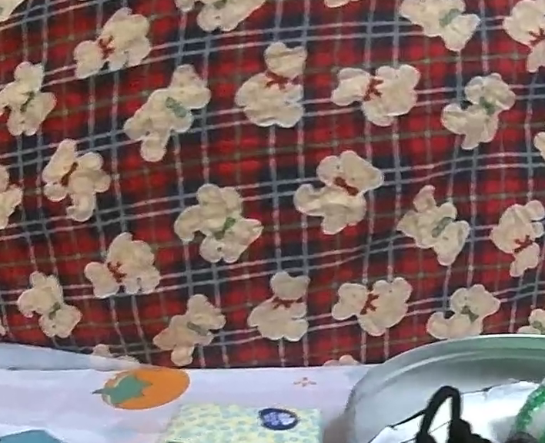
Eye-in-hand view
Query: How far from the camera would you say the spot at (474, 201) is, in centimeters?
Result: 41.8 cm, roughly.
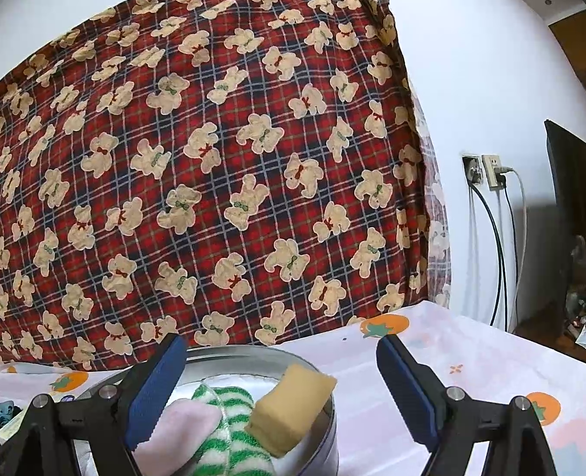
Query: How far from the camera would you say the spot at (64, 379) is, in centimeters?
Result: 32.0 cm, roughly.
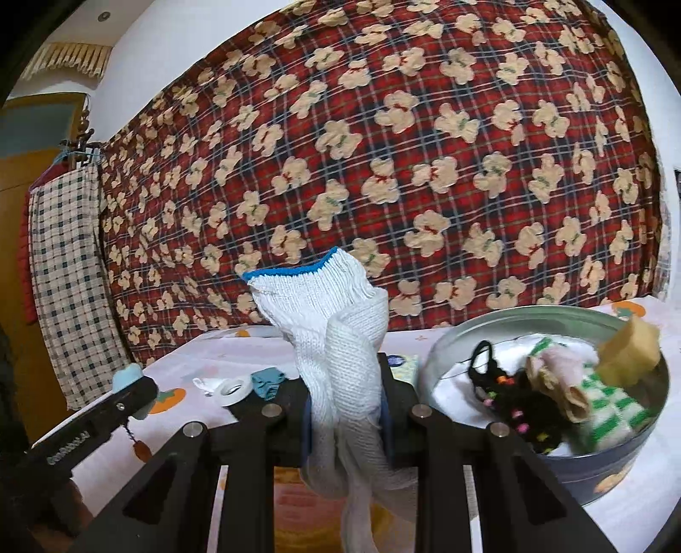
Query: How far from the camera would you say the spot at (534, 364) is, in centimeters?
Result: 19.0 cm, roughly.
